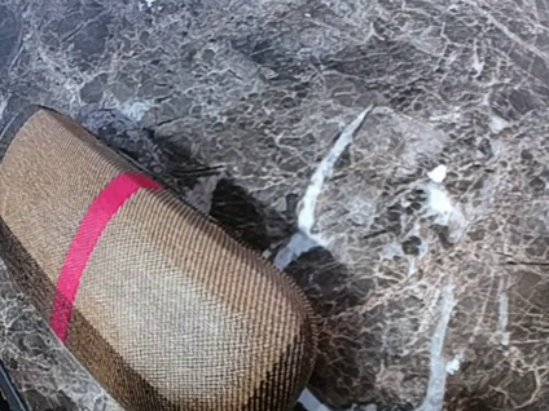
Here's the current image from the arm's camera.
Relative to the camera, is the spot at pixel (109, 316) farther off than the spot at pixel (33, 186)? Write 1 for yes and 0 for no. 0
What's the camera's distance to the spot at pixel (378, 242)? 12.8cm
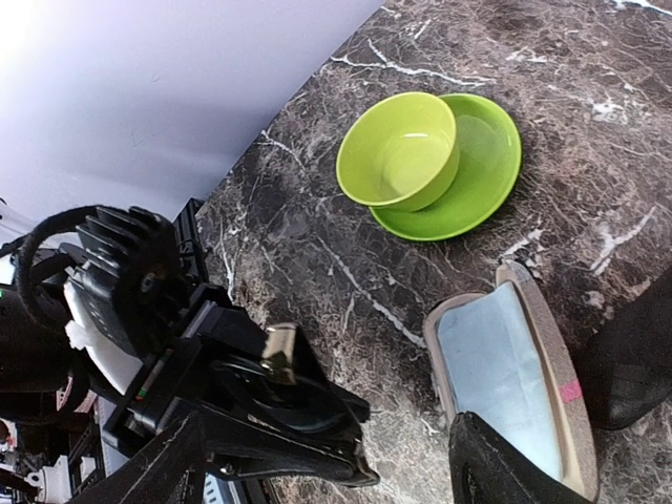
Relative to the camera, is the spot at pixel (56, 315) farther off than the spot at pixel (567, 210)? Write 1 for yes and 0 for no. 0
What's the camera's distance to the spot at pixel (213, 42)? 46.5cm
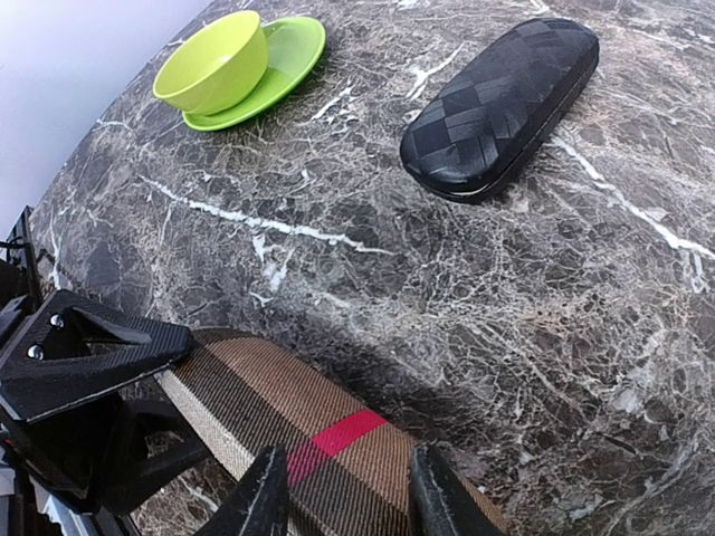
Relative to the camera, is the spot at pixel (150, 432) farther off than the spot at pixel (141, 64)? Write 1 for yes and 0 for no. 0
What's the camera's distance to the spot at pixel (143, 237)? 29.1cm
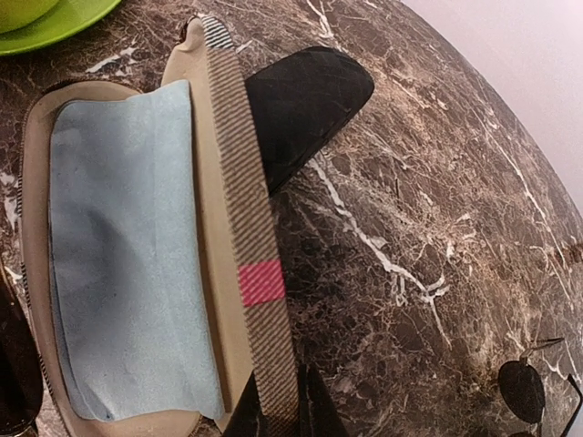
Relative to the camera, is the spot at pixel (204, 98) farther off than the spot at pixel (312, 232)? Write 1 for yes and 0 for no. 0
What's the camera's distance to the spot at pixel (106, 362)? 10.1cm
